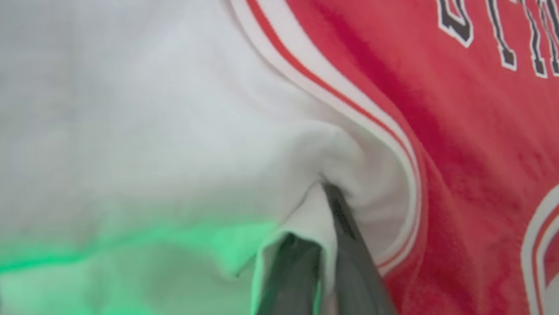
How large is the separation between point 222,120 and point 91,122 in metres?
0.030

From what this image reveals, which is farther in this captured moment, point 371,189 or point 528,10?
point 528,10

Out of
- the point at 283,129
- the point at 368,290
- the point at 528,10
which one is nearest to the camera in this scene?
the point at 368,290

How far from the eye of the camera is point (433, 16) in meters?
0.121

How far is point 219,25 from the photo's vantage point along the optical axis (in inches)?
3.60

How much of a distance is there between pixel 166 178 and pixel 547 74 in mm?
201

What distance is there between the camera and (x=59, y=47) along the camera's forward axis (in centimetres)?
7.8

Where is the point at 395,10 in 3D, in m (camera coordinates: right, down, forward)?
(0.046, -0.058, 0.112)

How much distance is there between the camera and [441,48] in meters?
0.119

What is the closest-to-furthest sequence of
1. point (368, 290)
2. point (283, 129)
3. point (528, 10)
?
point (368, 290) → point (283, 129) → point (528, 10)

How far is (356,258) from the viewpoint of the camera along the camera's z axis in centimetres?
6.7

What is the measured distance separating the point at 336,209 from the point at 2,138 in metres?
0.078

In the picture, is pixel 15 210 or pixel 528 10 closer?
pixel 15 210

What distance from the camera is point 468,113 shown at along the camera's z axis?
11.5 centimetres

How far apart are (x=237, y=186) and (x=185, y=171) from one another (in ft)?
0.042

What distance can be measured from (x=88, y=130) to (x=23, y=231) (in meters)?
0.025

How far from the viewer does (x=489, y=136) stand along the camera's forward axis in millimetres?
118

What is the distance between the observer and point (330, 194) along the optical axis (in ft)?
0.281

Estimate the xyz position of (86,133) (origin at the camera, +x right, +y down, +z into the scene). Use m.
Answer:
(-0.045, -0.006, 0.077)

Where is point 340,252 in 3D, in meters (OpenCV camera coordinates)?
(0.014, 0.022, 0.069)

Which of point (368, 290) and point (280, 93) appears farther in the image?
point (280, 93)

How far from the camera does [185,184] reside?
0.077 meters

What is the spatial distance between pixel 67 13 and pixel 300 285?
0.278 ft
